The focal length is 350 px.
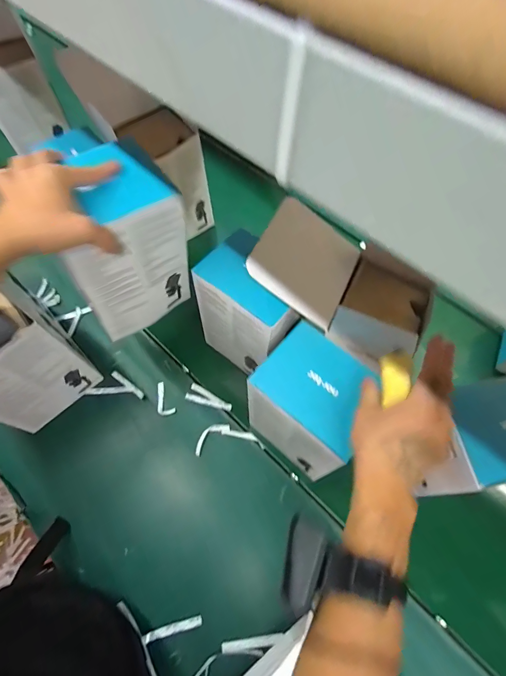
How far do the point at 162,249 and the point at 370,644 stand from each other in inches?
17.44

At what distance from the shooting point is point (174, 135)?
24.83 inches

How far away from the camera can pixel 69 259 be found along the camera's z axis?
38.5cm

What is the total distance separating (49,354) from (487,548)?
91.5 cm

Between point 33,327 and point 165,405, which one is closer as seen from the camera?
point 33,327

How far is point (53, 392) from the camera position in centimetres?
57.9

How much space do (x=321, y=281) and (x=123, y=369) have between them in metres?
0.41

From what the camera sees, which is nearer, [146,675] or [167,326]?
[146,675]

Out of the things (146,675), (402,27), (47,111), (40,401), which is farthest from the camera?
(47,111)

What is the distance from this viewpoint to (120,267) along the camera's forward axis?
42.5cm

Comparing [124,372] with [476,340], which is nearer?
[124,372]

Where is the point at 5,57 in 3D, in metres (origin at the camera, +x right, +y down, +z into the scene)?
(-0.573, -0.650, 0.801)

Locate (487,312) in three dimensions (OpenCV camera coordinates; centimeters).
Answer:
(6.1, -0.7, 9.0)

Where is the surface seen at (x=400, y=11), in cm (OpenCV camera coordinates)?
(2.6, -5.8, 6.2)

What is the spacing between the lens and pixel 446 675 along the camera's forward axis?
0.48 m

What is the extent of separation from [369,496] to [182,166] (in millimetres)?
624

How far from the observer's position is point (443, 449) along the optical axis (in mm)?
308

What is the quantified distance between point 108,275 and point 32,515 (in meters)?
0.42

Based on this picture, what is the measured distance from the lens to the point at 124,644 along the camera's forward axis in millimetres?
433

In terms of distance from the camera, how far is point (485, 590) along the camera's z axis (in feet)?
2.22

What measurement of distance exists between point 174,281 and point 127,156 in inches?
7.03

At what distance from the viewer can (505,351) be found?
2.233 feet

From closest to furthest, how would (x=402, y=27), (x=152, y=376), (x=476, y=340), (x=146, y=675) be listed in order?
1. (x=402, y=27)
2. (x=146, y=675)
3. (x=152, y=376)
4. (x=476, y=340)
